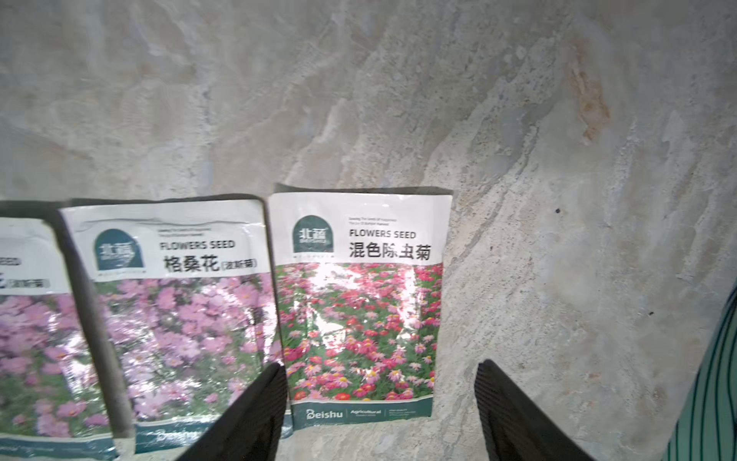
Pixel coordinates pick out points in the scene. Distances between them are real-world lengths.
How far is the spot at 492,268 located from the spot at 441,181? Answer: 71 millimeters.
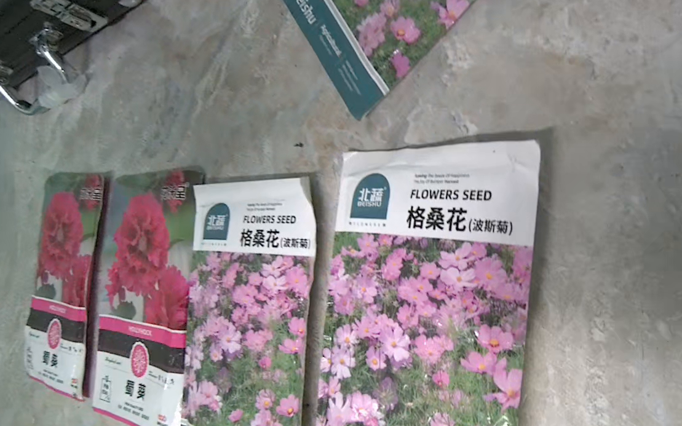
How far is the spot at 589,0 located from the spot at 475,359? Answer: 156 millimeters.
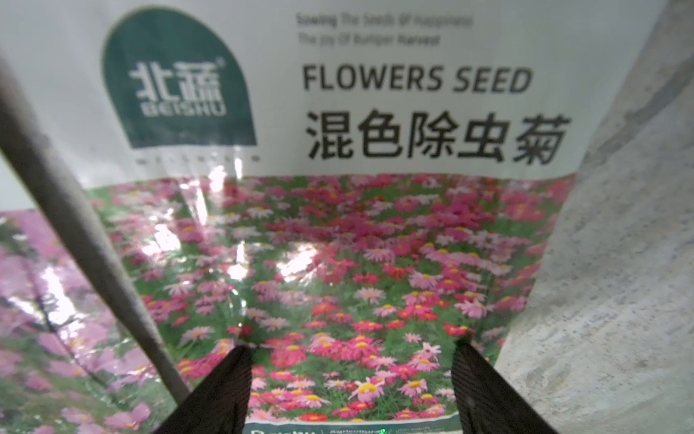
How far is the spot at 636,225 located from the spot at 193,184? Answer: 119 millimeters.
